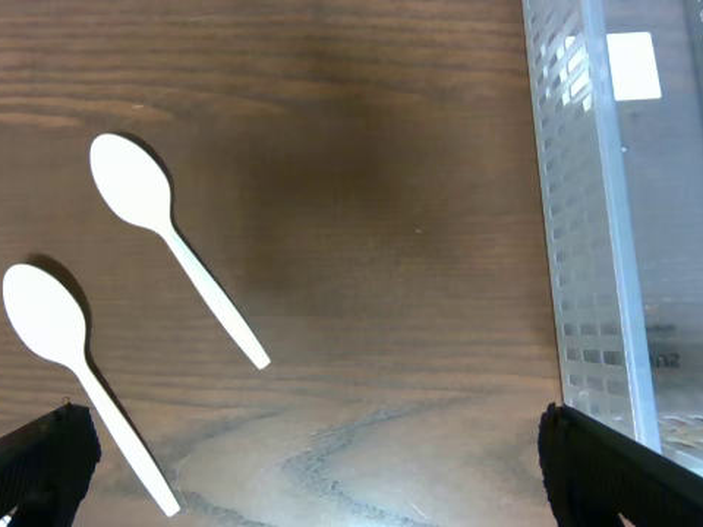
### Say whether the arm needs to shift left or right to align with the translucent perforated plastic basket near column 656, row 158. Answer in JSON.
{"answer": "right"}

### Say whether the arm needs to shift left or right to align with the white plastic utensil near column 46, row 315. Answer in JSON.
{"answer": "left"}

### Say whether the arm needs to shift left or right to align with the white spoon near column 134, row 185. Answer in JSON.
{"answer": "left"}

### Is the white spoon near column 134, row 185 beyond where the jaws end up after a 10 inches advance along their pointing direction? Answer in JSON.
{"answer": false}

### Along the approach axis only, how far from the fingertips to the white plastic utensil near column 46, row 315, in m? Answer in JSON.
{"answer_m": 0.170}

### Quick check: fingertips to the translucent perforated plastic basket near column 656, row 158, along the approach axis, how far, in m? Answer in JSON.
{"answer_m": 0.217}

